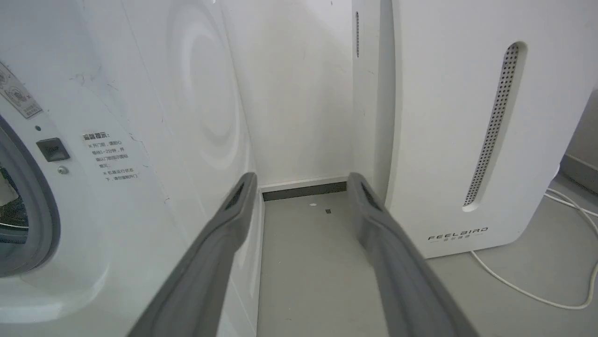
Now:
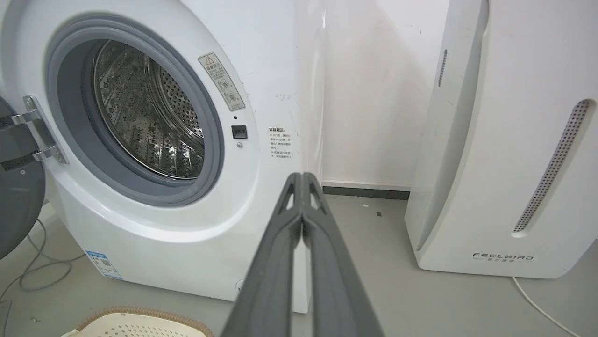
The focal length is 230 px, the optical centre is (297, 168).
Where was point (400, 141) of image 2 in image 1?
[335, 128]
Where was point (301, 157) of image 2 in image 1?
[154, 173]
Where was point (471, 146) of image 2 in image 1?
[402, 119]
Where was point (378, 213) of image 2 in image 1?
[327, 210]
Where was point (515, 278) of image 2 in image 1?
[473, 251]
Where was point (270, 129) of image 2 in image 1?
[85, 137]
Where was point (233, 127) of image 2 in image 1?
[41, 144]
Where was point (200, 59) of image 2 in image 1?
out of view
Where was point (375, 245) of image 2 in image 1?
[327, 248]
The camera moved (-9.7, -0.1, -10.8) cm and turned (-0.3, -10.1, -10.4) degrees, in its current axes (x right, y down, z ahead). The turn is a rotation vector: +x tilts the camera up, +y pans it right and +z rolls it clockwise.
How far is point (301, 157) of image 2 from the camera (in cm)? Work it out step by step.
In image 1: (154, 173)
Lens distortion: small
Corrected for the turn = (154, 173) rotated by (0.3, 10.1, 10.4) degrees = (206, 151)
Shift in x = 206 - 301 = -95 px
Pixels from centre = 206 - 297 = -91 px
Depth = (focal length * move right - pixels from centre * move ahead) / shift = (230 * (-9.7) - (-91) * (-10.8)) / (-95) = (-2231 - 982.8) / (-95) = -3213.8 / (-95) = 33.8 cm
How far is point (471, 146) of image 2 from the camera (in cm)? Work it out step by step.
In image 1: (402, 119)
Lens distortion: small
Corrected for the turn = (402, 119) rotated by (0.3, 10.1, 10.4) degrees = (464, 138)
Shift in y = 138 - 146 = -8 px, too small to triangulate
Depth ≈ 44.0 cm
